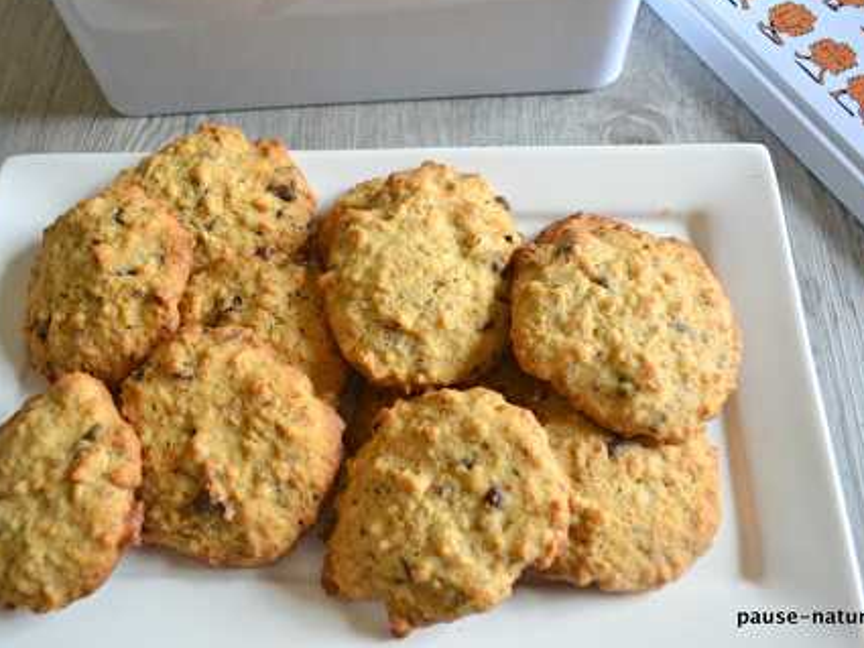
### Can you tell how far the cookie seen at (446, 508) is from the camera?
Depth: 38.0 cm.

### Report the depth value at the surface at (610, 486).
Somewhere near 39.4 cm.

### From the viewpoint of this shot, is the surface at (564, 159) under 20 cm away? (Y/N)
N

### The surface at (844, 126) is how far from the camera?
I'd estimate 51.2 cm.

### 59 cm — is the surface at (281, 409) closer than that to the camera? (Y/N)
Y

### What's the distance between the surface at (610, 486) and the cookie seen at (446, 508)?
About 4.9 cm, straight-line.

